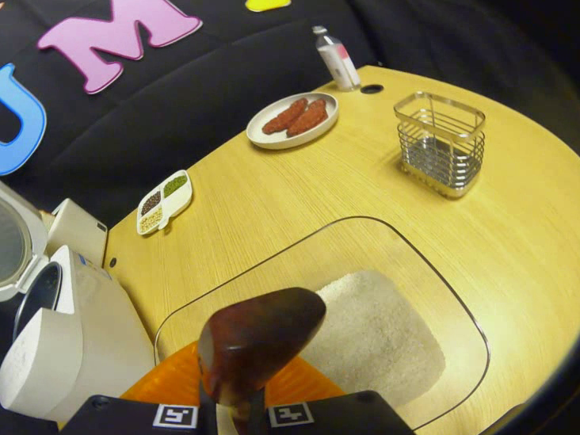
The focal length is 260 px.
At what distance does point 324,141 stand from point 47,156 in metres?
0.682

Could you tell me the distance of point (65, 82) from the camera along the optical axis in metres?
0.345

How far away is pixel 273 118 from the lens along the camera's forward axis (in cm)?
55.5

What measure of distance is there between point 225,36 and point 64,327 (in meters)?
0.781

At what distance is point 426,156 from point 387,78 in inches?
16.20

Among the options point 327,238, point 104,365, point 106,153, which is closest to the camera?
point 104,365

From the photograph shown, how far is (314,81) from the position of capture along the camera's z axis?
28.46 inches

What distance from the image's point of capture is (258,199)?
0.409 meters

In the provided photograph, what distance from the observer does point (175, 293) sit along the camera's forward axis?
0.331 m

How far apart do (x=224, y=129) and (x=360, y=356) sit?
687 mm

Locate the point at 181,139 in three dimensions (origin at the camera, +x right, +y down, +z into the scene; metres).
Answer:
(-0.285, -0.247, 0.618)

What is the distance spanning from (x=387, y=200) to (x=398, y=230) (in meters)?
0.052

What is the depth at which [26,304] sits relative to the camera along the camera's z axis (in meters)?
0.240

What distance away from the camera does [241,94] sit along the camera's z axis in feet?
2.080

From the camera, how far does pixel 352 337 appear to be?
19.5 centimetres

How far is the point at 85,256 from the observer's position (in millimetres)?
413

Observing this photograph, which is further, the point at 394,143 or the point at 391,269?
the point at 394,143

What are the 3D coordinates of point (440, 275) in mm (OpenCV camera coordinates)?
(155, 61, 215)

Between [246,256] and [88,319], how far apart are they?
222 millimetres

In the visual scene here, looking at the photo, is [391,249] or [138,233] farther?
[138,233]

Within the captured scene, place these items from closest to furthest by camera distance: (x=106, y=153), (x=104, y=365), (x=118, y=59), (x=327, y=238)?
(x=104, y=365), (x=327, y=238), (x=118, y=59), (x=106, y=153)

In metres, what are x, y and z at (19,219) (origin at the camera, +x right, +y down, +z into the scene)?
(-0.395, -0.003, 0.212)

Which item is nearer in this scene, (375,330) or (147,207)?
(375,330)
